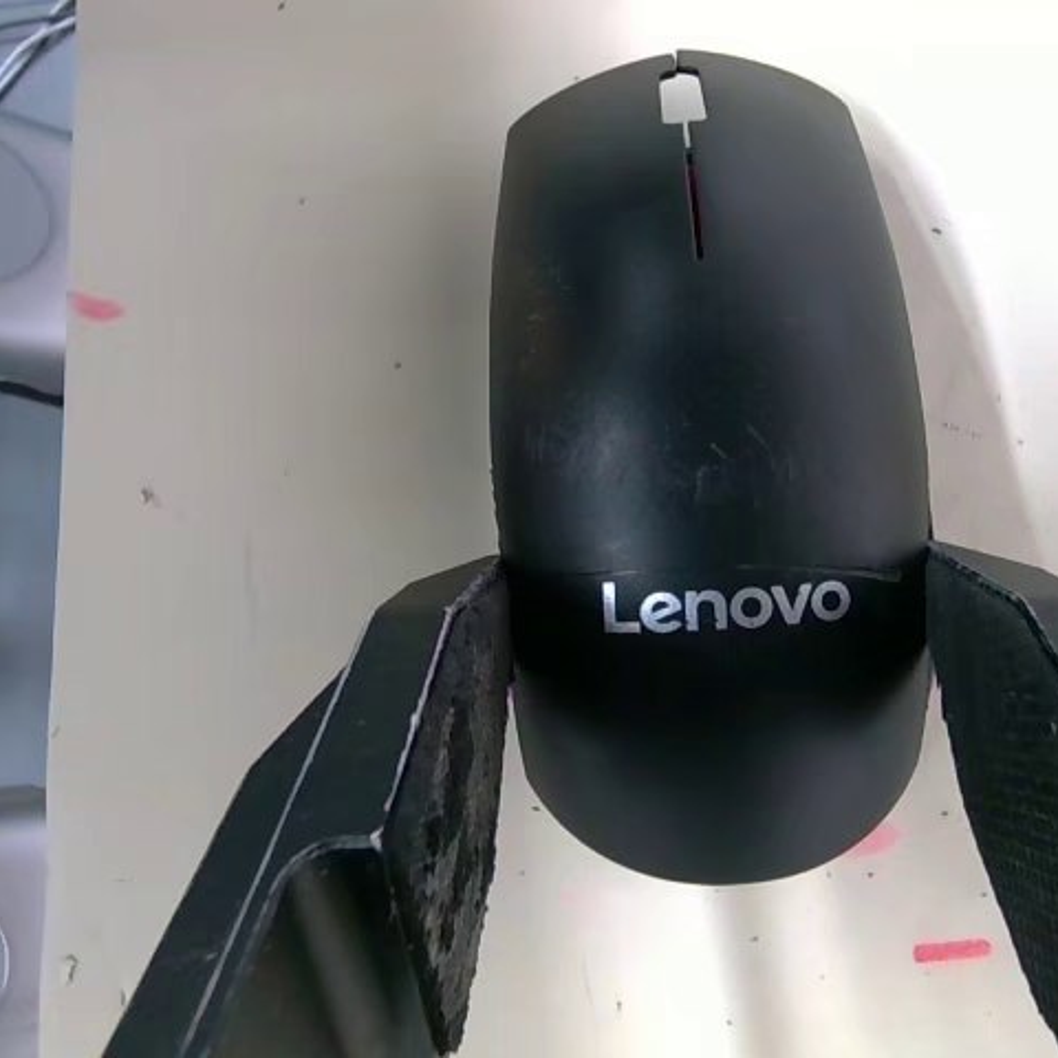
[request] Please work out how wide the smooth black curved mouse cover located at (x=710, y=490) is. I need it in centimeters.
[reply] 5.2 cm
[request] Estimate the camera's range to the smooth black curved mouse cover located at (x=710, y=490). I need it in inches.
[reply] 3.7 in
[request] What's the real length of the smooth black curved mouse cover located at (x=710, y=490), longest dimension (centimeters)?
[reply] 10.5 cm
